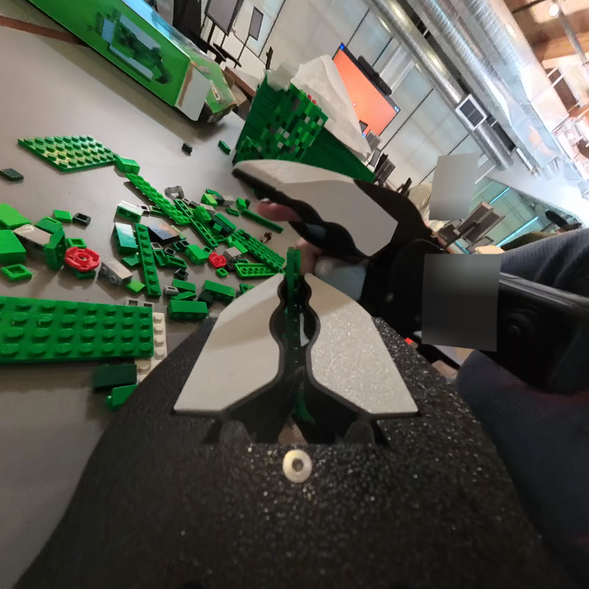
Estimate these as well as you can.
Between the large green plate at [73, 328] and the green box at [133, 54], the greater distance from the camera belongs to the green box.
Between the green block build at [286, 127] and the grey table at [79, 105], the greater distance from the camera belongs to the green block build.
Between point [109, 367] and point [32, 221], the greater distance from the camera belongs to point [32, 221].
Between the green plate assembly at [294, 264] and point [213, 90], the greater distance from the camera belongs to point [213, 90].
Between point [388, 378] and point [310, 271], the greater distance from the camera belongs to point [310, 271].
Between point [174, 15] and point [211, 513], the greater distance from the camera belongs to point [174, 15].
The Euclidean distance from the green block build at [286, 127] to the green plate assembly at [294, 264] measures 32.0 cm.
